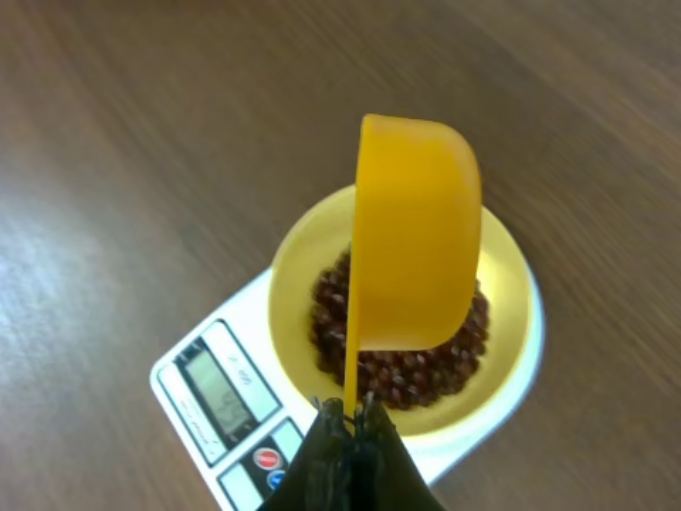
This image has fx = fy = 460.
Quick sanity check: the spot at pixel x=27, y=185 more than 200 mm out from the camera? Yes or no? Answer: Yes
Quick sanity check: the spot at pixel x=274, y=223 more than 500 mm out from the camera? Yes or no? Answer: No
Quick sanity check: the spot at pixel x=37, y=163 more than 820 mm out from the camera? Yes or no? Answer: No
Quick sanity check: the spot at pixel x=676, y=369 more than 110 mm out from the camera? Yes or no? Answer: Yes
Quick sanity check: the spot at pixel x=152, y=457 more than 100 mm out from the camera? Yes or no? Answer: Yes
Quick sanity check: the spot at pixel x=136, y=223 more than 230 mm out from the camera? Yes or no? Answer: Yes
